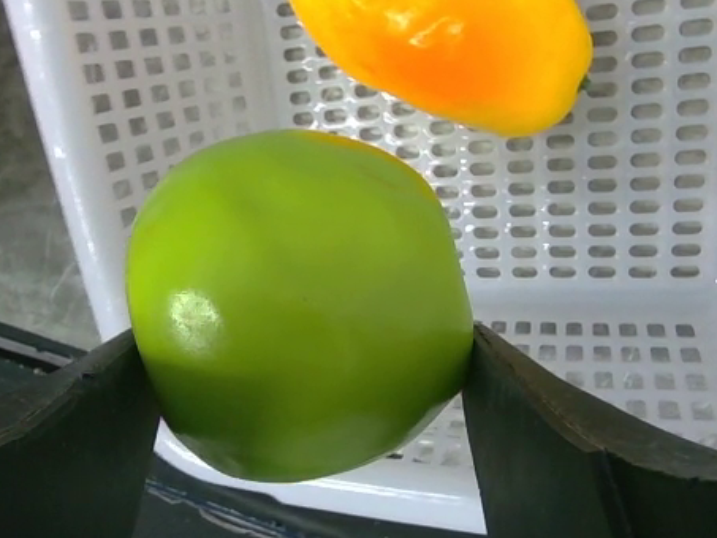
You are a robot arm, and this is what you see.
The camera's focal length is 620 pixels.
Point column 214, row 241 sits 112 mm from the camera.
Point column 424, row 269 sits 121 mm from the camera.
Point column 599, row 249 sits 267 mm from the camera.
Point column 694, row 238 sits 253 mm from the camera.
